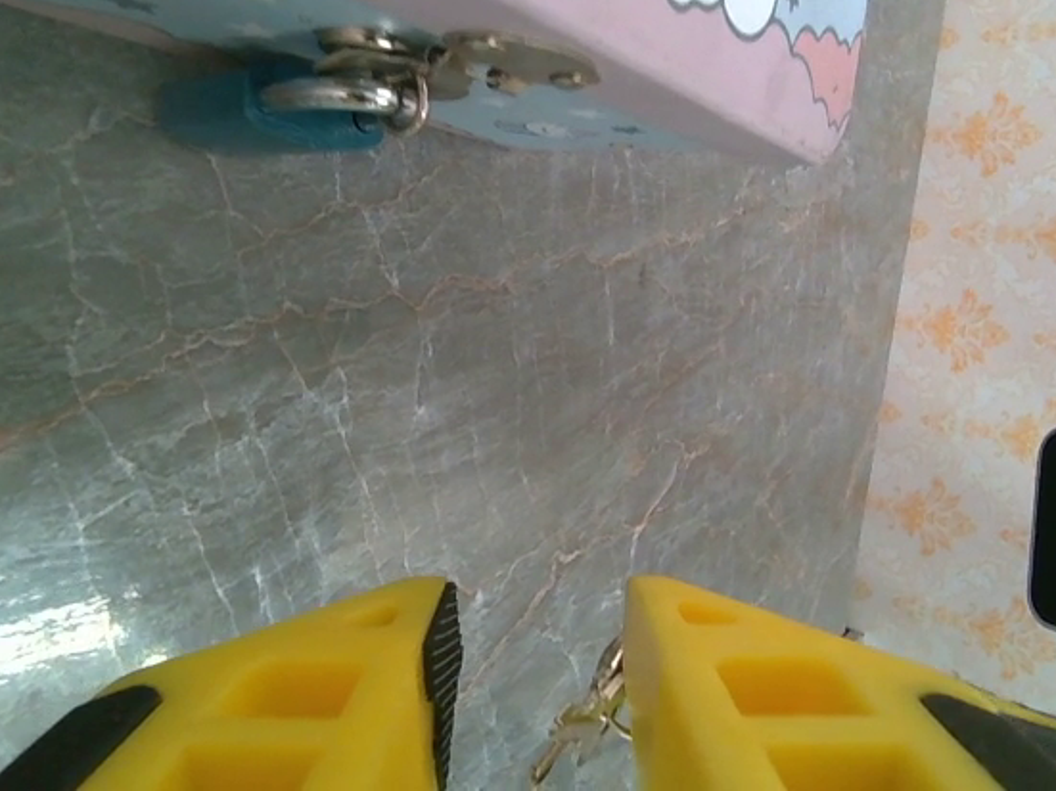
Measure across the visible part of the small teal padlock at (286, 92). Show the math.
True span ≈ 1.4 cm
Opposite edges: (285, 57), (290, 151)
Span in the image = sqrt((290 - 285)^2 + (151 - 57)^2) = 94 px
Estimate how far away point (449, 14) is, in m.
0.07
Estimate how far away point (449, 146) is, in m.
0.17
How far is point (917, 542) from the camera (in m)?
0.55
